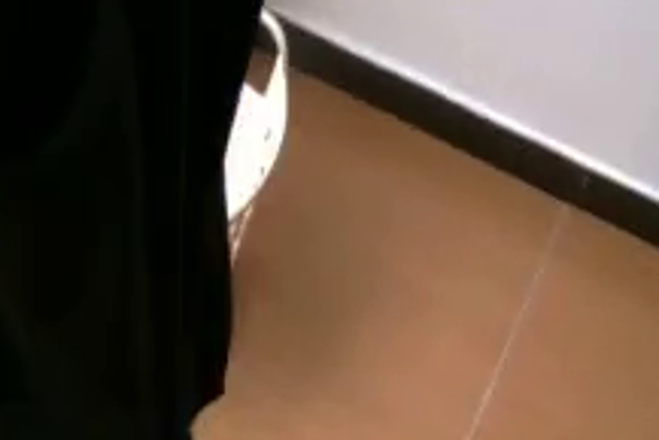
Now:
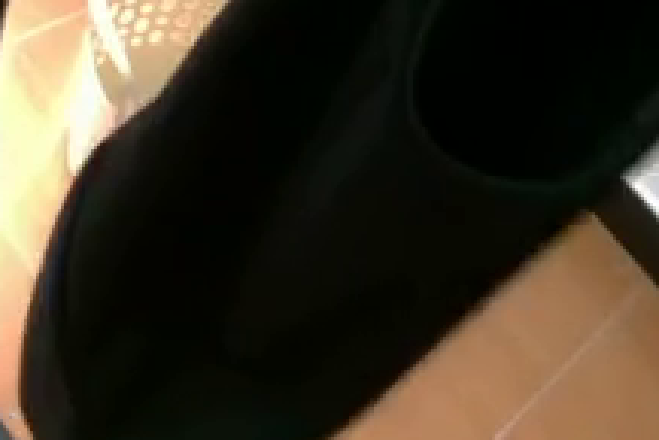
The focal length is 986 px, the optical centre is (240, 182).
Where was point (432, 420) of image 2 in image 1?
[419, 408]
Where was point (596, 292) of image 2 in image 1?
[519, 231]
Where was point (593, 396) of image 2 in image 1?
[556, 327]
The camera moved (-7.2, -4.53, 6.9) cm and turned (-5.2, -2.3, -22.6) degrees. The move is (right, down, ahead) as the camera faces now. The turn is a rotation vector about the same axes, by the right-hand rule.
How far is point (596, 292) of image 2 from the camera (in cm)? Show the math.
Match in image 1: (519, 231)
Lens distortion: small
With the camera's turn undone = (519, 231) rotated by (5.2, 2.3, 22.6) degrees = (536, 256)
Shift in x = 536 − 596 = -60 px
Pixels from centre = 536 − 240 = 296 px
Depth = (focal length × move right − pixels from centre × move ahead) / shift = (986 × (-7.2) − 296 × 6.9) / (-60) = (-7099.2 − 2042.4) / (-60) = -9141.6 / (-60) = 152.4 cm
